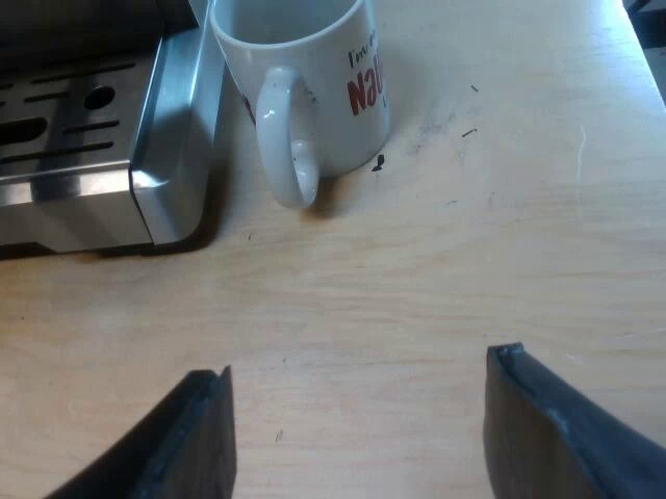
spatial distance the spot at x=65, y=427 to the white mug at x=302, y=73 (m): 0.21
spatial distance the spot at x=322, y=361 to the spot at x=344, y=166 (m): 0.12
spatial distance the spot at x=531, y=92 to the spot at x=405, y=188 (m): 0.10
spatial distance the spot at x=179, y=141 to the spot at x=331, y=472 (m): 0.19
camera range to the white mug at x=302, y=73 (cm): 31
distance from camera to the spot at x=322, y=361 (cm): 31
